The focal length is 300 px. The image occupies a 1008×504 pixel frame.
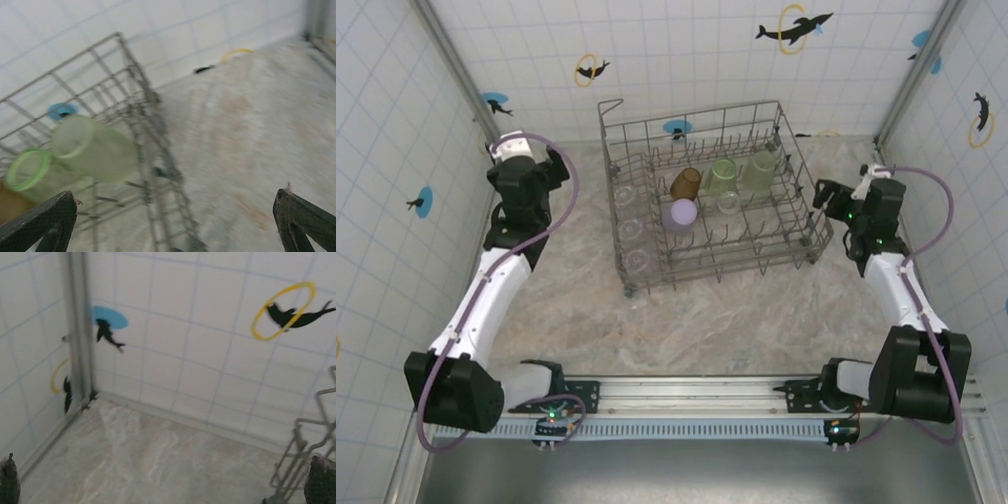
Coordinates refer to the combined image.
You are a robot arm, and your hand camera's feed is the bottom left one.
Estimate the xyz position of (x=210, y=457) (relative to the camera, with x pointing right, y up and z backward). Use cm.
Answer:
(7.3, -13.4, -51.4)

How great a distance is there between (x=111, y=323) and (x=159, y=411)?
0.198 metres

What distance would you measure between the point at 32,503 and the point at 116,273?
14.63 inches

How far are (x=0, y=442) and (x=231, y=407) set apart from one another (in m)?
0.393

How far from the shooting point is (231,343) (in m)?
0.491

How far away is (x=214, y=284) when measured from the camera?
44.5cm

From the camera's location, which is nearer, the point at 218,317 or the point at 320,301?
the point at 320,301

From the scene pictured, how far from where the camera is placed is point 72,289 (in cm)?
49.1

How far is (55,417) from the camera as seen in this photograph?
0.583 meters

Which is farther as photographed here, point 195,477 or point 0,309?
point 195,477

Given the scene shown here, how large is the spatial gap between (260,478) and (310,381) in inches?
6.92

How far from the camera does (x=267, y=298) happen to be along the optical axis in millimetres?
433

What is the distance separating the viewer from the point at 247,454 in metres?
0.528

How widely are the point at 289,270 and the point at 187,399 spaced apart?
290 mm

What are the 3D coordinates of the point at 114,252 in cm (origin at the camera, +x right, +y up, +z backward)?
(-8.3, 19.8, -46.3)

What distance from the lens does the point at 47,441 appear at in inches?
20.83

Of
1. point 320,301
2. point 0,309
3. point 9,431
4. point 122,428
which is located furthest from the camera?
point 122,428

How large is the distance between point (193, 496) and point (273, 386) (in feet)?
0.730

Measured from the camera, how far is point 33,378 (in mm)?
481

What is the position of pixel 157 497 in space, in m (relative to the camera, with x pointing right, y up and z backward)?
(-0.015, -0.177, -0.446)

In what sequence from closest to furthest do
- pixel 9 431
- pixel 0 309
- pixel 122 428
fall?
pixel 0 309
pixel 9 431
pixel 122 428

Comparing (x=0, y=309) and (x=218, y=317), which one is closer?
(x=0, y=309)

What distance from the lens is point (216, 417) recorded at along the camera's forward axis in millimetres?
591
